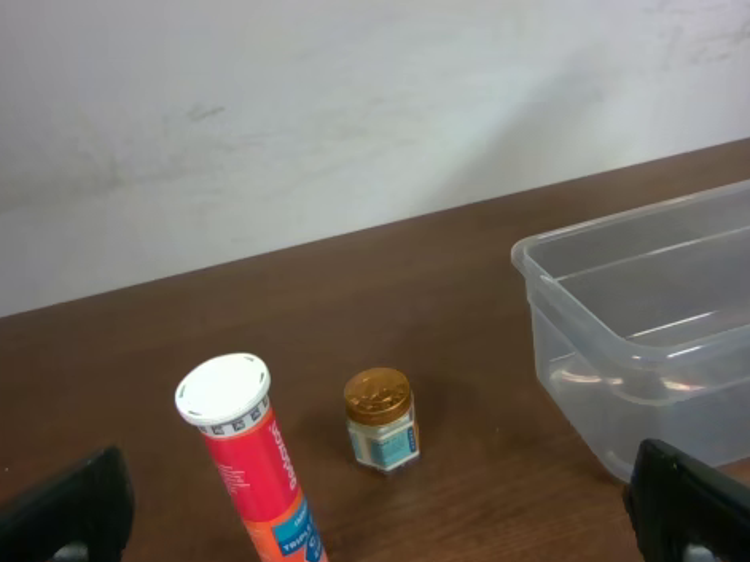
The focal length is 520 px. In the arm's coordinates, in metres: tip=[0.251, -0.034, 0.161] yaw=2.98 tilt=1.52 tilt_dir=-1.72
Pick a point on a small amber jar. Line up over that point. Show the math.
Small amber jar: at (378, 389)
Where the gripper would land: below the picture
Gap right in the picture: about -0.023 m
Gap up in the picture: about 0.162 m
Picture right, in the arm's axes = (cos(yaw), sin(yaw)) = (cos(2.98), sin(2.98)) = (-0.987, 0.161)
Picture up, in the arm's axes = (-sin(yaw), cos(yaw)) = (-0.161, -0.987)
Move = gap right * picture right + gap up * picture up = -0.023 * (-0.987, 0.161) + 0.162 * (-0.161, -0.987) = (-0.003, -0.164) m
Target = tip + move = (0.251, -0.034) + (-0.003, -0.164) = (0.248, -0.198) m
Distance to move = sqrt((-0.003)^2 + (-0.164)^2) = 0.164 m
Lined up before moving (within 0.02 m)? 0.164 >= 0.02, so no
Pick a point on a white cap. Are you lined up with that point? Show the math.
White cap: at (226, 384)
Where the gripper would land: below the picture
Gap right in the picture: about -0.060 m
Gap up in the picture: about 0.072 m
Picture right, in the arm's axes = (cos(yaw), sin(yaw)) = (cos(2.98), sin(2.98)) = (-0.987, 0.161)
Picture up, in the arm's axes = (-sin(yaw), cos(yaw)) = (-0.161, -0.987)
Move = gap right * picture right + gap up * picture up = -0.060 * (-0.987, 0.161) + 0.072 * (-0.161, -0.987) = (0.048, -0.081) m
Target = tip + move = (0.251, -0.034) + (0.048, -0.081) = (0.299, -0.115) m
Distance to move = sqrt(0.048^2 + (-0.081)^2) = 0.094 m
Lined up (within 0.02 m)? 0.094 >= 0.02, so no
